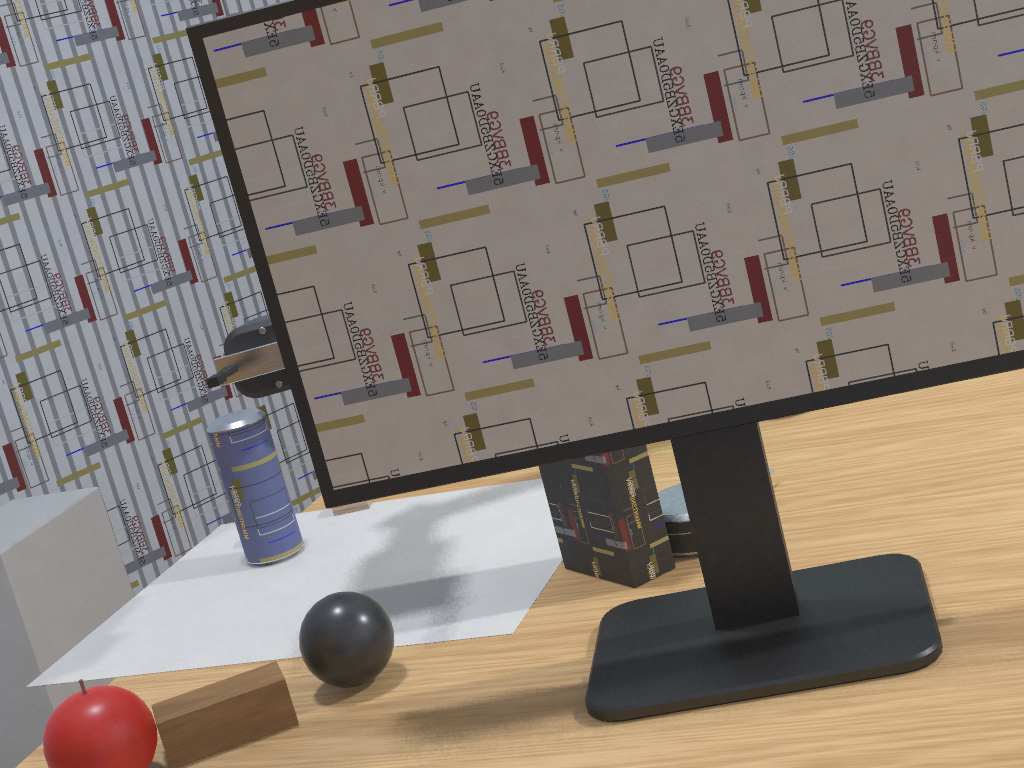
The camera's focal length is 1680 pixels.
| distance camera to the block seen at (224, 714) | 112.3 cm. |
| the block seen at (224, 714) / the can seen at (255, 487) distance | 37.5 cm. |
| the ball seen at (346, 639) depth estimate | 114.3 cm. |
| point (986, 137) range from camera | 97.5 cm. |
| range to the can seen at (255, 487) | 147.3 cm. |
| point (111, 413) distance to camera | 395.4 cm. |
